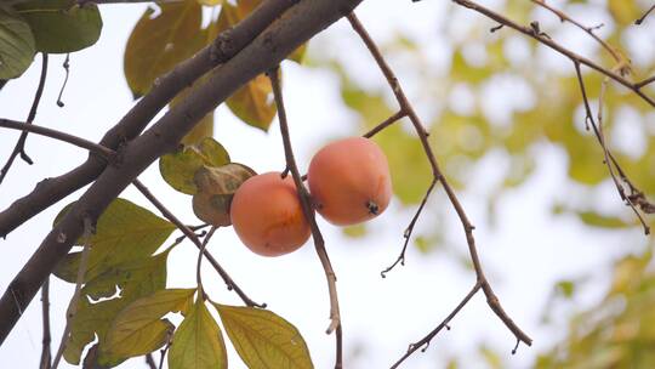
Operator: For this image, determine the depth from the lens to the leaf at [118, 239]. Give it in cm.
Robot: 102.7
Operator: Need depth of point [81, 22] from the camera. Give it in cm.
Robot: 98.6
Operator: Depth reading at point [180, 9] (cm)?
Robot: 121.3
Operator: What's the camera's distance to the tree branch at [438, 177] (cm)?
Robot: 99.6
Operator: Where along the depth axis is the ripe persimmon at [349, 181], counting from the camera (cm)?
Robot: 94.3
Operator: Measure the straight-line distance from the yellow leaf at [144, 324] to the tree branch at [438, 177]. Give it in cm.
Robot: 24.5
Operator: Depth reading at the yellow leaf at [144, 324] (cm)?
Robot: 98.2
